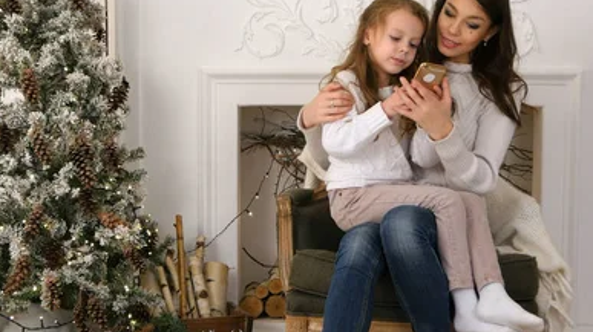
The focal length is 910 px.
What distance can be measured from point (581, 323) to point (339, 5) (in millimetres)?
1458

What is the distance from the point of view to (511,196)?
2.76 m

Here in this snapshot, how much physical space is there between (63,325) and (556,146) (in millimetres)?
1833

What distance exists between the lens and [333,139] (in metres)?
2.39

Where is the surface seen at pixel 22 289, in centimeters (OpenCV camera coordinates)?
(-82, 37, 268)

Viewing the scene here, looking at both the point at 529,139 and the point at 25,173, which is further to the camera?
the point at 529,139

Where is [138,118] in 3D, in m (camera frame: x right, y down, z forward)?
(-0.58, -0.18, 3.34)

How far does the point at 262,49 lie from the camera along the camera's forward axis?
3.34 metres

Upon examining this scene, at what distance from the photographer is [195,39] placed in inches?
132

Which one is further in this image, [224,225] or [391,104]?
[224,225]

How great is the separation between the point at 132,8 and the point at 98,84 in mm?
536

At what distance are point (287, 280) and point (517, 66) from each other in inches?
41.1

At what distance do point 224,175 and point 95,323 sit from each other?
33.7 inches

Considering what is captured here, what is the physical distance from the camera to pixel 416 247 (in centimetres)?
217

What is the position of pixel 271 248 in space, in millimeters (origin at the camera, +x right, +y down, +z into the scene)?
(-104, 351, 3846)

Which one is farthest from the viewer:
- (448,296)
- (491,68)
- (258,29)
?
(258,29)

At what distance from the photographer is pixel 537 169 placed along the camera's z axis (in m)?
3.43

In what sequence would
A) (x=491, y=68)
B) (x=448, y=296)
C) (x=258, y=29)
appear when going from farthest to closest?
(x=258, y=29), (x=491, y=68), (x=448, y=296)

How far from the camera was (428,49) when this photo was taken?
2611 mm

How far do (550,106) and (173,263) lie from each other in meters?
1.46

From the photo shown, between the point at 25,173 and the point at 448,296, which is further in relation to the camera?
the point at 25,173

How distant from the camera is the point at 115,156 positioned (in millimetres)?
2857

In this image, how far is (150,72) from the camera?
334 centimetres
